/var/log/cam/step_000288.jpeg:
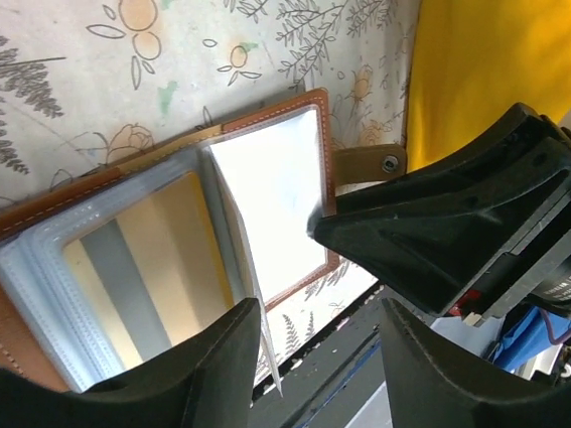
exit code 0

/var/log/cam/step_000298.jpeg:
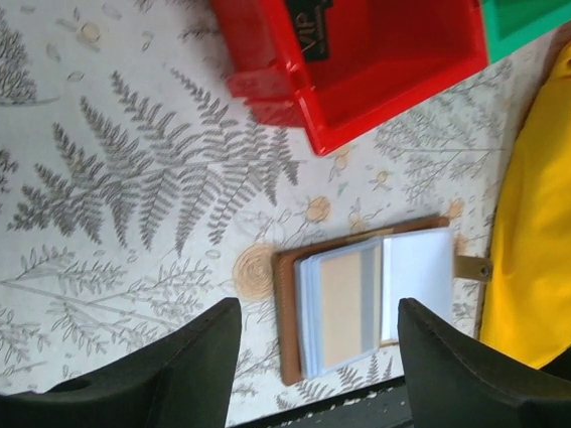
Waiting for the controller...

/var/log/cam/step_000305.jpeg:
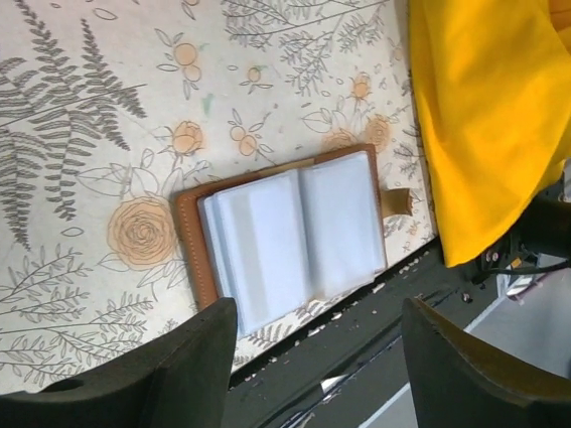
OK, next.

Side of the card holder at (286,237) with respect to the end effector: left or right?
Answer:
left
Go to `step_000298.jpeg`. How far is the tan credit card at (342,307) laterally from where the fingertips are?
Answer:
13 mm to the right
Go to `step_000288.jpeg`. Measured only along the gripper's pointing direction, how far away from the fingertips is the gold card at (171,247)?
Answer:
27 mm
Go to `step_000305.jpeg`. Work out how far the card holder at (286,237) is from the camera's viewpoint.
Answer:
287 mm
